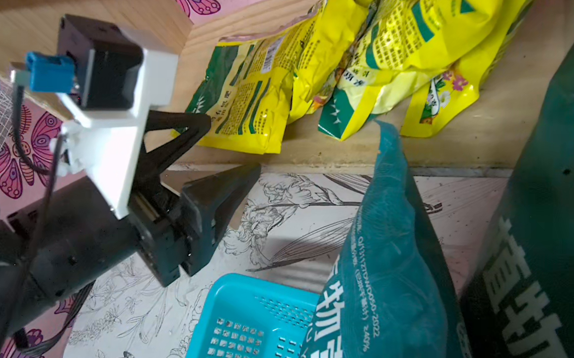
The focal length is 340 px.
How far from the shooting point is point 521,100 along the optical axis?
21.0 centimetres

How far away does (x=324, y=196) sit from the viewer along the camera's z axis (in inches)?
19.58

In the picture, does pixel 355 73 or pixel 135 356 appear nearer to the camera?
pixel 355 73

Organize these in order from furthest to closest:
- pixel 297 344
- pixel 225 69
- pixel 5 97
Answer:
pixel 5 97, pixel 297 344, pixel 225 69

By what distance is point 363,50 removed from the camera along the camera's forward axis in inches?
8.10

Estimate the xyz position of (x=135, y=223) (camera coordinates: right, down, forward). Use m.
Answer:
(-0.089, 0.024, 0.190)

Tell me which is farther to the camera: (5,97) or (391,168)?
(5,97)

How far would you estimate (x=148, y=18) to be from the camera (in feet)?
1.28

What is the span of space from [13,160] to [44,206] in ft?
2.02

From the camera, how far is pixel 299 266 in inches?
18.35

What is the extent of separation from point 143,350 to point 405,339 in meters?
0.52

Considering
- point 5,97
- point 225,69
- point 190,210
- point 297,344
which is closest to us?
point 190,210

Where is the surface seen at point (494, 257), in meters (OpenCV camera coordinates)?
(0.101, 0.037, 0.177)

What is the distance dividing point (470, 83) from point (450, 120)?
27mm

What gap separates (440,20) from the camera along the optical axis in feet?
0.49

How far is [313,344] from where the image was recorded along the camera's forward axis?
0.682 feet

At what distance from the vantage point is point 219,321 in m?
0.39

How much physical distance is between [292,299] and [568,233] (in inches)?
9.59

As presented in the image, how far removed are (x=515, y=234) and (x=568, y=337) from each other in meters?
0.04

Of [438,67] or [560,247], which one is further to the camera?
[438,67]

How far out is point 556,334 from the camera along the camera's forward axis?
132 mm

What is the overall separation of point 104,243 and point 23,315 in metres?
0.05

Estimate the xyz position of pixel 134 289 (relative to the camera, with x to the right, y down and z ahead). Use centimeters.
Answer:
(-28.6, 19.3, 59.9)
